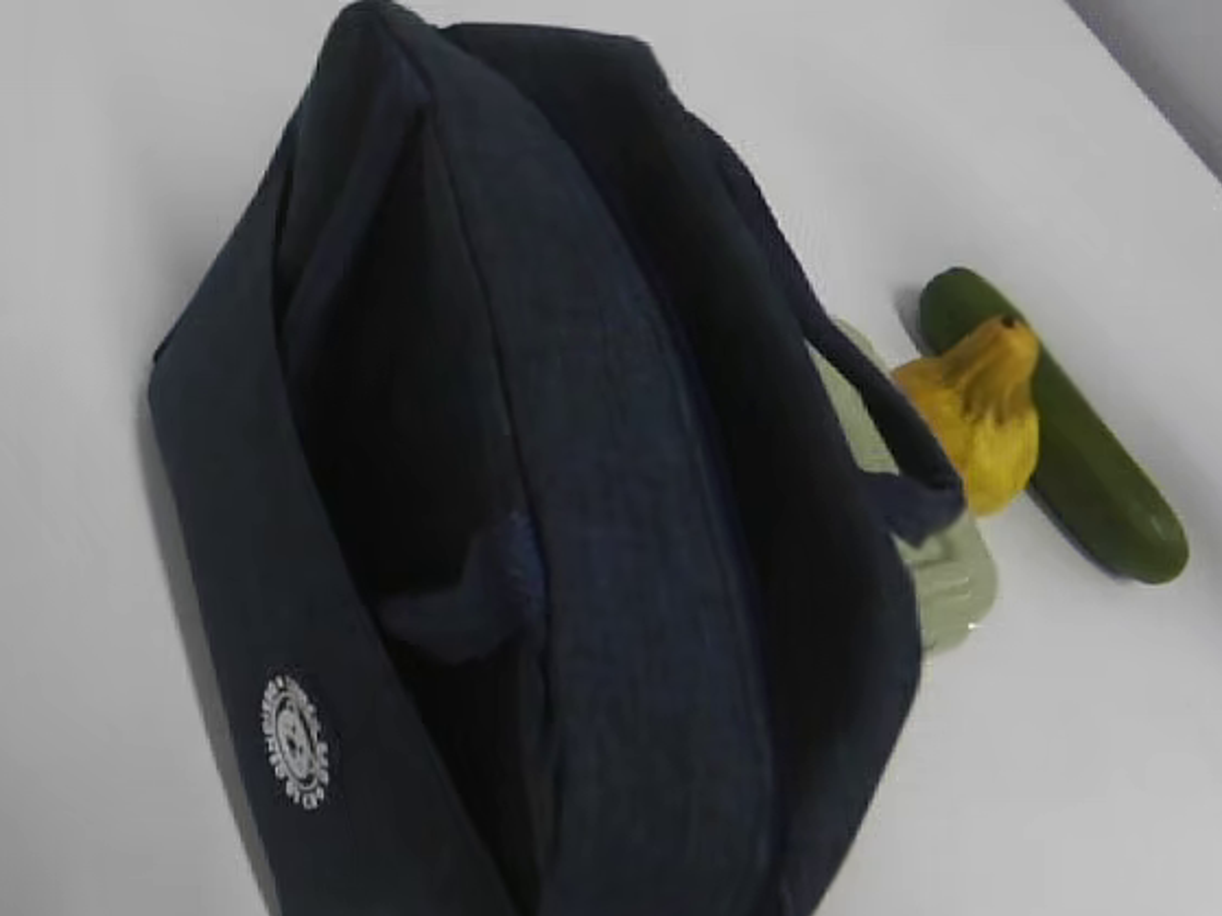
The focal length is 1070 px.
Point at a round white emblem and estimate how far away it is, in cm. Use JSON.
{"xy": [296, 742], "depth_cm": 29.0}
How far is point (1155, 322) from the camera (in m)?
0.636
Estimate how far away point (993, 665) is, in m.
0.477
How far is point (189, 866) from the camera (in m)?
0.329
